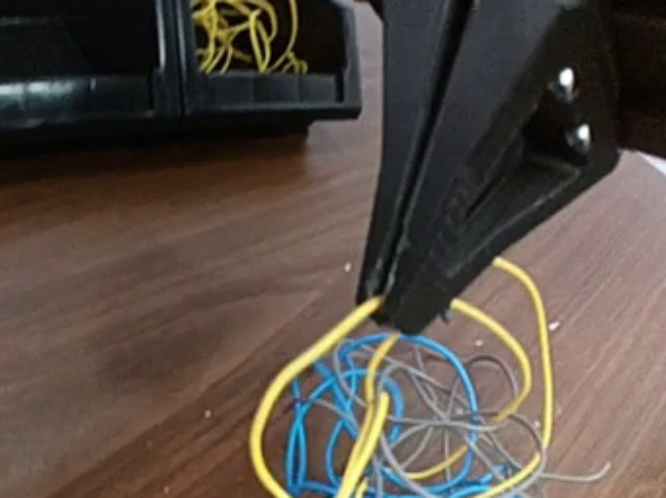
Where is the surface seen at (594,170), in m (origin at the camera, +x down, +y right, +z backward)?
(-0.019, 0.065, -0.154)

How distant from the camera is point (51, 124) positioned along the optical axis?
27.0 centimetres

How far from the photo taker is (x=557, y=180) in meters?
0.152

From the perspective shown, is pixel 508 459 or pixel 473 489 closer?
pixel 473 489

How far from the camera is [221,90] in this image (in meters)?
0.323

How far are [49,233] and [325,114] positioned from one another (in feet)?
0.577

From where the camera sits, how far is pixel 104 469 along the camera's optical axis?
7.89 inches

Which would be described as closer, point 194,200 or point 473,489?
point 473,489

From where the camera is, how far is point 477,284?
0.356 metres

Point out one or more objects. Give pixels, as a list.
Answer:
- cables [415, 463]

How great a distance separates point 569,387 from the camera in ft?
1.055

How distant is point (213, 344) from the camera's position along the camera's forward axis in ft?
0.847

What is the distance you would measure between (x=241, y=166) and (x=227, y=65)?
0.086 m

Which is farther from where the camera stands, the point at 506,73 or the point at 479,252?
the point at 479,252

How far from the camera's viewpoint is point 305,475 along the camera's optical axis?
229 millimetres

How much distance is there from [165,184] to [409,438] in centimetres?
17.0

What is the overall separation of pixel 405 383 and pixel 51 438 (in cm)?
15.0

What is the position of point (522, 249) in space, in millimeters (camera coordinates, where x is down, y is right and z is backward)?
(0, 119, -402)
